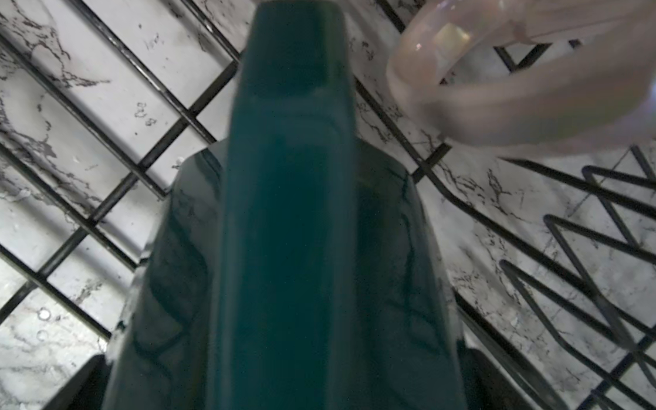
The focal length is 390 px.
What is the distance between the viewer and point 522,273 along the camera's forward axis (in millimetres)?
219

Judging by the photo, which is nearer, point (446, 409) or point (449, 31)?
point (446, 409)

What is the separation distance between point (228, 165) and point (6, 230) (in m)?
0.145

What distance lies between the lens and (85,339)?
0.166 metres

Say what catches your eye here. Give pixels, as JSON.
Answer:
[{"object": "dark teal mug", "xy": [286, 211]}]

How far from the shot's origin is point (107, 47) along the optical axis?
0.140 m

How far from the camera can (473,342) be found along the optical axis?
0.222 m

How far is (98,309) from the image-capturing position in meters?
0.164

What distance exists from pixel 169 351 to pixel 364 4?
5.77 inches

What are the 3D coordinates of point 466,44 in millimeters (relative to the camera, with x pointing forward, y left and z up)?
(114, -39, 43)

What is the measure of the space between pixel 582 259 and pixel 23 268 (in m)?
0.268

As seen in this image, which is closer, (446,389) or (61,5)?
(446,389)

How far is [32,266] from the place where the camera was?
152 millimetres

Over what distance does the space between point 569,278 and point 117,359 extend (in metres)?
0.222

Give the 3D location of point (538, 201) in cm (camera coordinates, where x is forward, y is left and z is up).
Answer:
(21.1, -10.3, 0.3)

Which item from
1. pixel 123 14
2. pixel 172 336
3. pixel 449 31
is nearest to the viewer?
pixel 172 336

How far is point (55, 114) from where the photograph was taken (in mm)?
140

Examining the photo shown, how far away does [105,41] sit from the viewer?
0.139 metres
